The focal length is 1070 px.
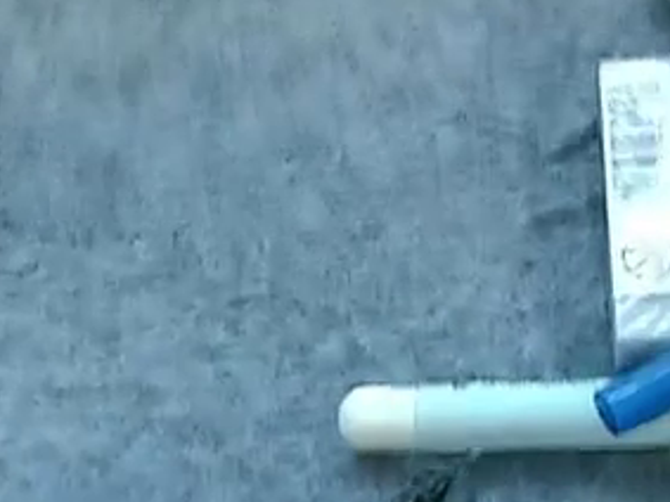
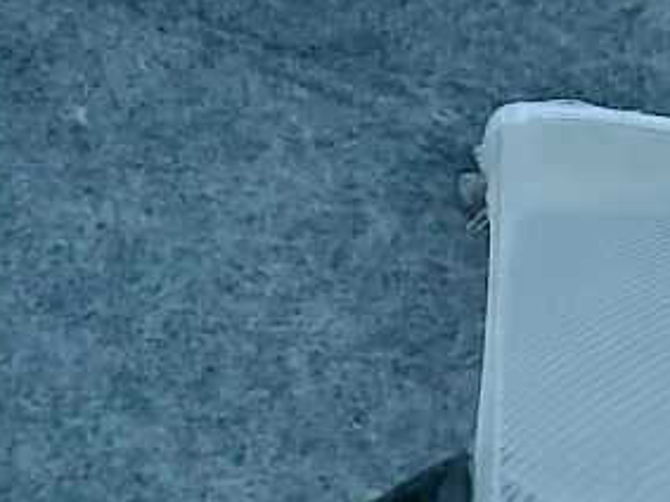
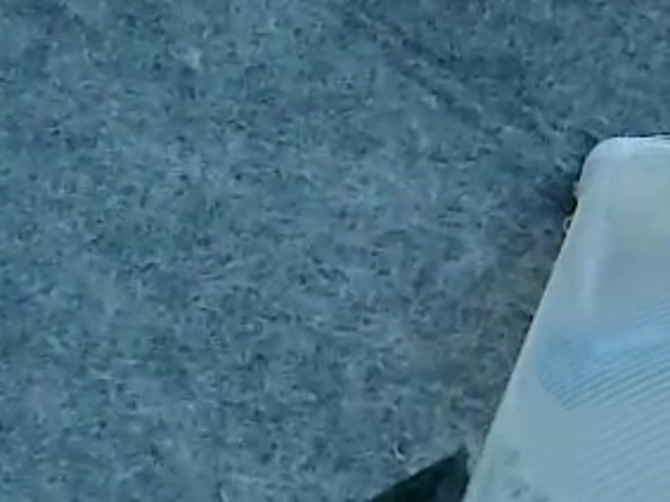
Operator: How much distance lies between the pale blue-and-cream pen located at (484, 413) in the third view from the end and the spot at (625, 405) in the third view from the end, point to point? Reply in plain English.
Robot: Around 27 millimetres, point to point.
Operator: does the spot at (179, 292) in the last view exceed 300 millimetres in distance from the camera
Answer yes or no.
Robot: No
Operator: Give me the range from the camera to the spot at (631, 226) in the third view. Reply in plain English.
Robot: The camera is 221 millimetres from the spot at (631, 226) in the third view.
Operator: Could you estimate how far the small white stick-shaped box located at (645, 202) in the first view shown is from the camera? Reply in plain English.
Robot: Its depth is about 204 millimetres.
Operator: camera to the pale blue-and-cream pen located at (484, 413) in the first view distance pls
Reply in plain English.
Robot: The camera is 195 millimetres from the pale blue-and-cream pen located at (484, 413) in the first view.
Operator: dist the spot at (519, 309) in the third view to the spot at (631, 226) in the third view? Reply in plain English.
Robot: Around 29 millimetres.
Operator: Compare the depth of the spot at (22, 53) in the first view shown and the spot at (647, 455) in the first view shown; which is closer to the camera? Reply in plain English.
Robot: It's the spot at (647, 455) in the first view shown.
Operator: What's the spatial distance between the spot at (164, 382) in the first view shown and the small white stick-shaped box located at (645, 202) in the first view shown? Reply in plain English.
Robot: ~101 millimetres
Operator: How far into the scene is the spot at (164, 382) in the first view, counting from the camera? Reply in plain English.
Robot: It's 219 millimetres away.
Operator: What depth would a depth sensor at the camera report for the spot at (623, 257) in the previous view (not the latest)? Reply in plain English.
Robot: That's 242 millimetres.
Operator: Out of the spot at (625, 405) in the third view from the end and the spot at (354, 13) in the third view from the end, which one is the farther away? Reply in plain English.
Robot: The spot at (354, 13) in the third view from the end, by depth.
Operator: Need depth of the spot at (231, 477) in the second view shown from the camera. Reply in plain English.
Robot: I'd say 290 millimetres.
